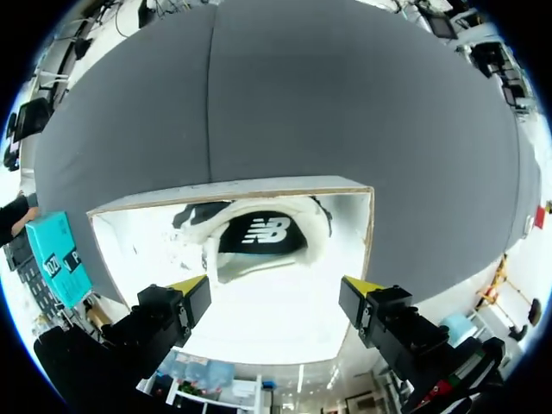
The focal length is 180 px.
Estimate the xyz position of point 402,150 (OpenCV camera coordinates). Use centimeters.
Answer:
(19.8, -9.6, 22.6)

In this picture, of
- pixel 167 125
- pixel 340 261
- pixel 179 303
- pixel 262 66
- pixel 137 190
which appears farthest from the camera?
pixel 137 190

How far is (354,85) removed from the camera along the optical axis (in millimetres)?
202

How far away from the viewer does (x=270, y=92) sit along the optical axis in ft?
0.690

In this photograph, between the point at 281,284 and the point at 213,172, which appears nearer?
the point at 281,284

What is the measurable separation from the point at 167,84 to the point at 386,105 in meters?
0.348

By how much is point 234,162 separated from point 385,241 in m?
0.273

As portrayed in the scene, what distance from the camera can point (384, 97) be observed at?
203mm

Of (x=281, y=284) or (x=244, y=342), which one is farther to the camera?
(x=244, y=342)

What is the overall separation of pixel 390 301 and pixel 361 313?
1.9 cm

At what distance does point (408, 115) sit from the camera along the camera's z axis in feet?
0.681

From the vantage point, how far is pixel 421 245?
0.271 m

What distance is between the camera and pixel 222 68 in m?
0.198

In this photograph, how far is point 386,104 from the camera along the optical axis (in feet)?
0.678

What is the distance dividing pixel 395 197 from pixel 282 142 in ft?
0.644

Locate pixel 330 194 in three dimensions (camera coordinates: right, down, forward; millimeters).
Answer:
(46, -15, 149)

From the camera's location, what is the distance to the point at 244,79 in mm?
204

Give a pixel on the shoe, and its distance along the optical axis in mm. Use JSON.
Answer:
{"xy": [259, 237], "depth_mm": 212}
